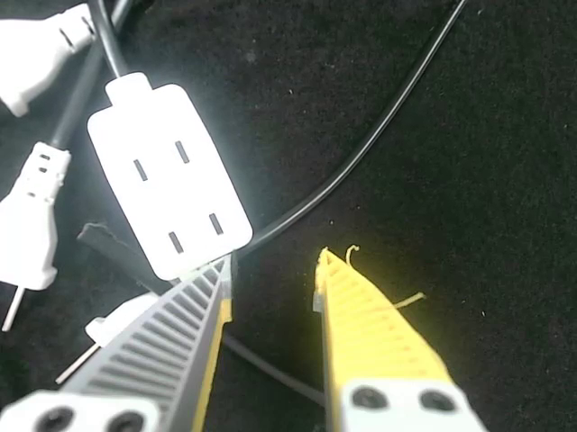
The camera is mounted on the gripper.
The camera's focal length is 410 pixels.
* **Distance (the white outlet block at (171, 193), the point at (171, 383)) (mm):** 48
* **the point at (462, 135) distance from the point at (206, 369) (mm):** 119
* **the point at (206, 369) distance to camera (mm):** 97
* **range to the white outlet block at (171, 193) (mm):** 110
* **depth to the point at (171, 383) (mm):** 82
